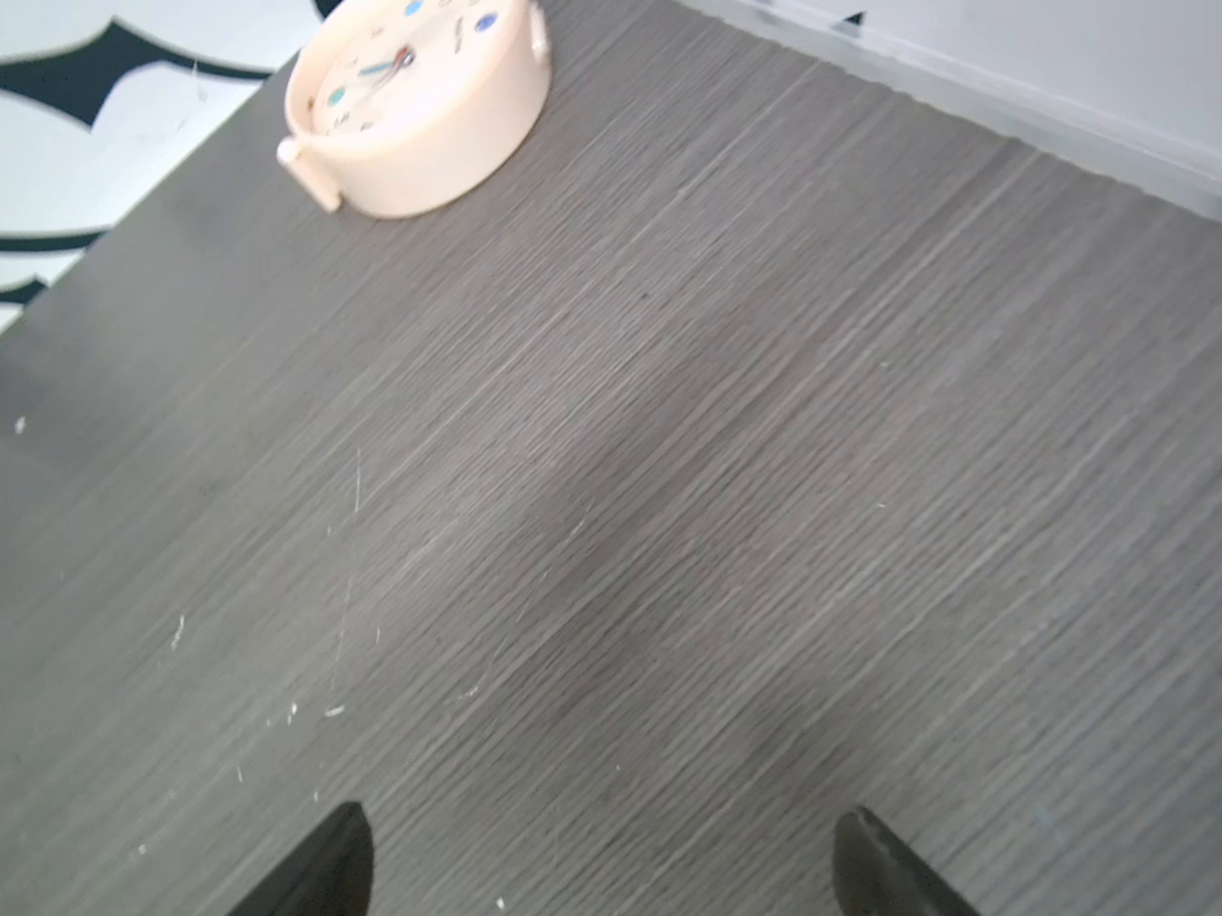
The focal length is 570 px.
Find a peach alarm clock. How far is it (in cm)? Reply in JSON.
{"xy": [416, 115], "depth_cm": 23.2}
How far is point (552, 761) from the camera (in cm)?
15.6
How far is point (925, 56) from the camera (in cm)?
23.3
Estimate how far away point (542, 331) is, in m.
0.216
